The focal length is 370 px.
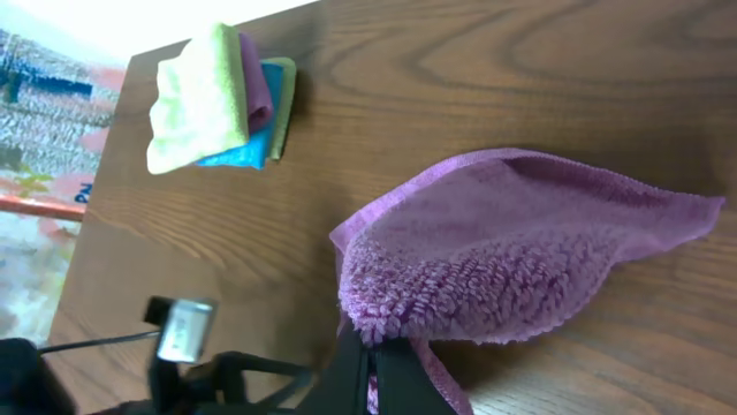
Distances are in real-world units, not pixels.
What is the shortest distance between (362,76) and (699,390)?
35.8cm

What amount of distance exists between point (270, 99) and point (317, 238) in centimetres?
15.9

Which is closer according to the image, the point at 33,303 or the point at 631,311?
the point at 631,311

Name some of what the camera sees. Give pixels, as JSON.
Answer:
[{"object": "cloth", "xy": [518, 254]}]

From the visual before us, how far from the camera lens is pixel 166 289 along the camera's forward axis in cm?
52.7

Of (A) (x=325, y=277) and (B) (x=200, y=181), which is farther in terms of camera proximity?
(B) (x=200, y=181)

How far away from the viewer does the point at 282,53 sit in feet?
1.591

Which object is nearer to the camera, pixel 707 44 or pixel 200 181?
pixel 707 44

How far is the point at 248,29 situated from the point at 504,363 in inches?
21.26

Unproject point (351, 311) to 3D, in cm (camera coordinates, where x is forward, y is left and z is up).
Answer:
(8.4, 0.3, -2.4)

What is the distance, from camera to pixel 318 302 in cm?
36.6

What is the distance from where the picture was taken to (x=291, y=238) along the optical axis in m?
0.405

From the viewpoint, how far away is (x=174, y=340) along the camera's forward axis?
9.97 inches

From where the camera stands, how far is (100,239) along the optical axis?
692 mm

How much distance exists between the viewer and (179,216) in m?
0.547

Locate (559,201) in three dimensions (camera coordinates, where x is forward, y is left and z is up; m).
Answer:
(0.233, -0.121, 0.003)

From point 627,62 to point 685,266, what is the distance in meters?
0.140

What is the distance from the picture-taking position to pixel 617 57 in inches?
10.21
